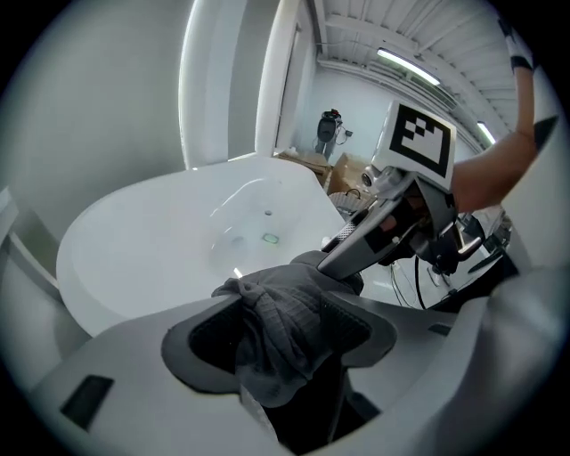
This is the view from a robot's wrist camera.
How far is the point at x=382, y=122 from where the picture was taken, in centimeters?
223.3 cm
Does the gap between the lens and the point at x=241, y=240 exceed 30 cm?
yes
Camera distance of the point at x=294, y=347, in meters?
0.072 m
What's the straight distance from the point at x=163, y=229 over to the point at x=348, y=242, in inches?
22.8 in
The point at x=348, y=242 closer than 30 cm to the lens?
yes
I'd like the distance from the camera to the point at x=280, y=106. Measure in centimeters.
115.7 cm
